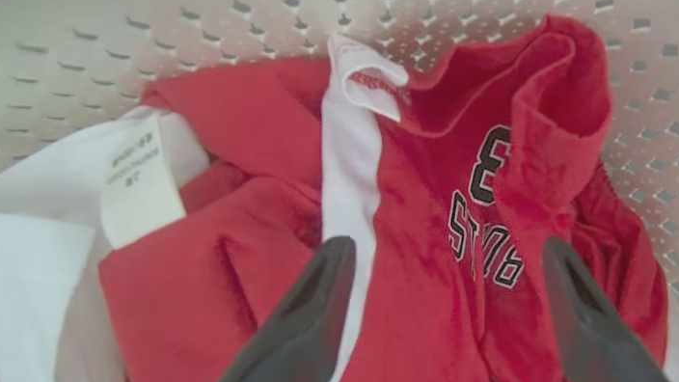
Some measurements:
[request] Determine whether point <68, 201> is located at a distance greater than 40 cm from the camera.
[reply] no
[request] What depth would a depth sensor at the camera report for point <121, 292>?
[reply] Looks like 15.0 cm.
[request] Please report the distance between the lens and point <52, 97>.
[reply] 18.6 cm.
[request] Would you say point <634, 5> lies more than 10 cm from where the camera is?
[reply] yes
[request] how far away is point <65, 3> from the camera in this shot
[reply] About 14.8 cm.
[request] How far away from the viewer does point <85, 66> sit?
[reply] The camera is 17.6 cm from point <85, 66>.
